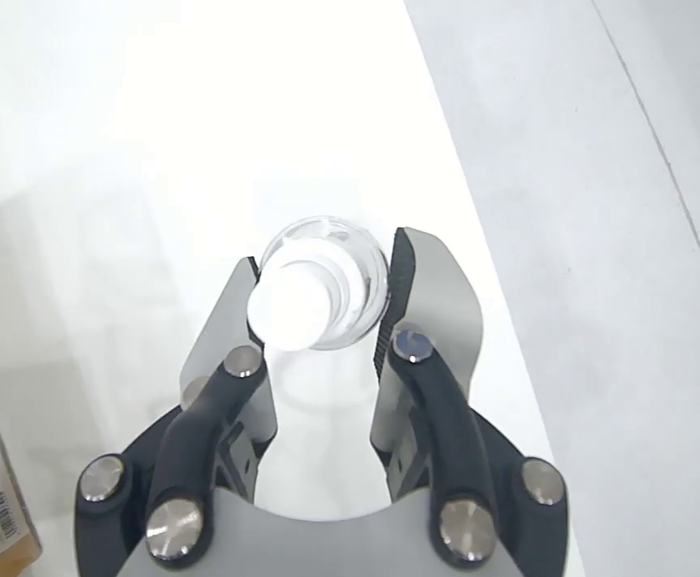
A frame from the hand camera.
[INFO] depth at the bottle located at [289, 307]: 8.1 cm.
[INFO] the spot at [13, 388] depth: 28.6 cm.
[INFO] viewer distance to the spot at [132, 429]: 27.7 cm.
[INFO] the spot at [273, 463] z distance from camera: 26.8 cm.
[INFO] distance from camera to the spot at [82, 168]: 26.1 cm.
